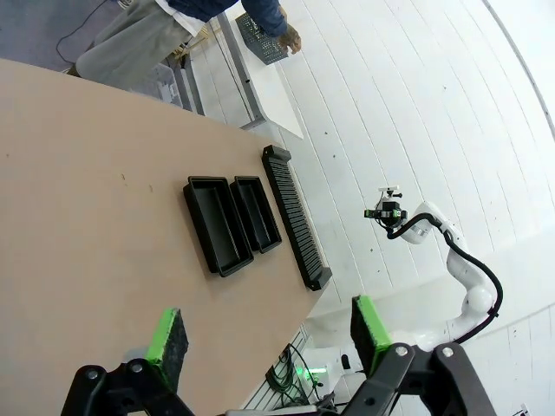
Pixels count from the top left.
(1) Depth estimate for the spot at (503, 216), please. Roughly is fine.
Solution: 169 cm
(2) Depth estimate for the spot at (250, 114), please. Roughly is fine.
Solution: 237 cm
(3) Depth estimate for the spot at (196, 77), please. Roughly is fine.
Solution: 256 cm
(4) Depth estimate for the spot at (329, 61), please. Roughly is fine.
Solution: 209 cm
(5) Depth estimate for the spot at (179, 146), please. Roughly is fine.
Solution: 59 cm
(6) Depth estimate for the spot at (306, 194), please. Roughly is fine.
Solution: 221 cm
